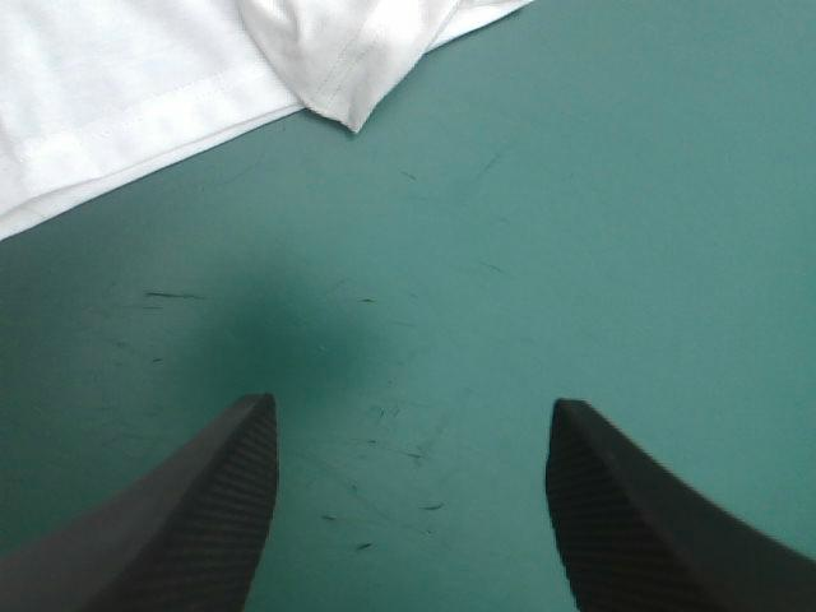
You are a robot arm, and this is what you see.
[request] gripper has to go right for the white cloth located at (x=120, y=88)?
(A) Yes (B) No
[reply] (B)
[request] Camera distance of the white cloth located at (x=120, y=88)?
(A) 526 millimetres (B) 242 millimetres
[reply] (B)
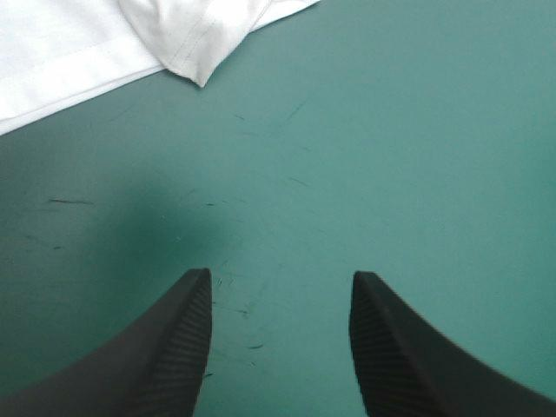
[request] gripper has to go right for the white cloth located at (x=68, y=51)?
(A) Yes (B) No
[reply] (B)
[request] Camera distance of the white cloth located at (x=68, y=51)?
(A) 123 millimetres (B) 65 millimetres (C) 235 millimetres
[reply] (C)
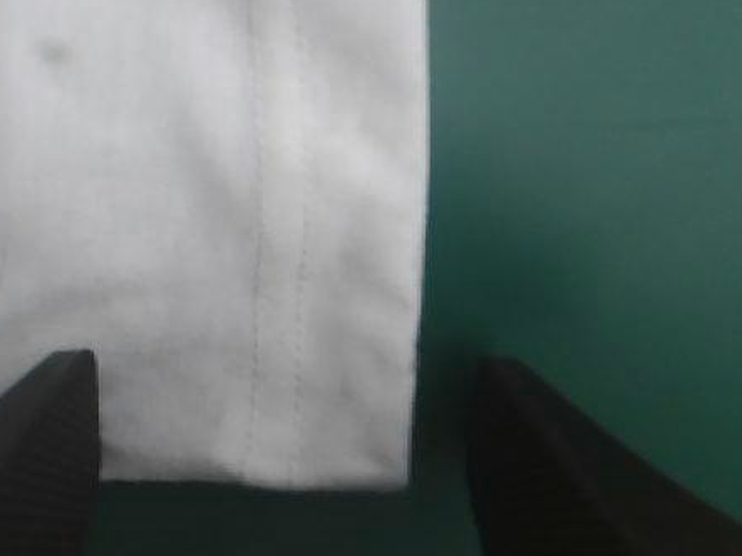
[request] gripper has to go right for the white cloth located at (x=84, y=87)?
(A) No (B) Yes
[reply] (A)
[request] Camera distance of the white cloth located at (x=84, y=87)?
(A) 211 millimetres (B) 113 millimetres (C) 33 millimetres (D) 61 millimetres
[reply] (B)
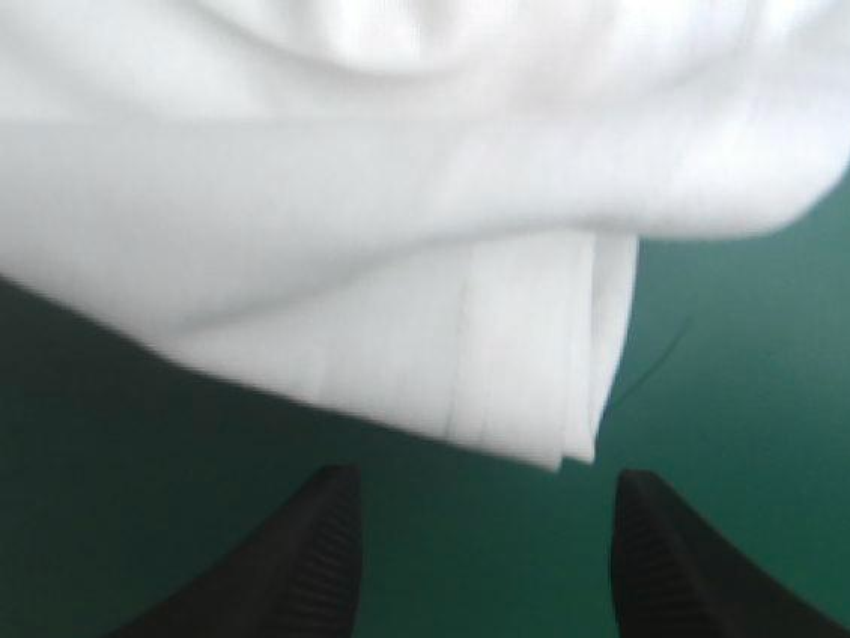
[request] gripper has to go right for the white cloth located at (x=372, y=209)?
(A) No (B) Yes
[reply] (A)
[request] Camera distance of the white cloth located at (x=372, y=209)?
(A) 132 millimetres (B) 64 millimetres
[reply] (A)
